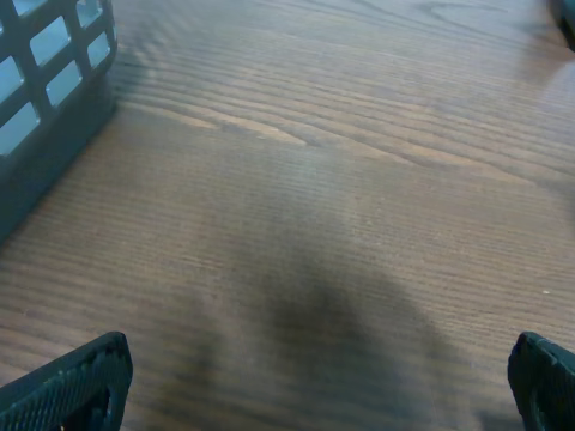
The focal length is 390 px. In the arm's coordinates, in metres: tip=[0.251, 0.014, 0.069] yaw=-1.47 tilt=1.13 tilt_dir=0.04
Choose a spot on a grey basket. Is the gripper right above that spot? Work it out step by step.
Grey basket: pixel (24, 52)
Spot straight below the gripper: (291, 419)
Error right in the image ≈ -0.122 m
Error up in the image ≈ 0.118 m
Image right, in the arm's axes = (cos(yaw), sin(yaw)) = (cos(-1.47), sin(-1.47)) = (0.101, -0.995)
Image up, in the arm's axes = (-sin(yaw), cos(yaw)) = (0.995, 0.101)
Move = error right × image right + error up × image up = -0.122 × (0.101, -0.995) + 0.118 × (0.995, 0.101) = (0.105, 0.133) m
New position = tip + move = (0.251, 0.014) + (0.105, 0.133) = (0.356, 0.147) m
Distance to move = √(0.105² + 0.133²) = 0.169 m
Lined up (within 0.02 m)? 0.169 ≥ 0.02, so no
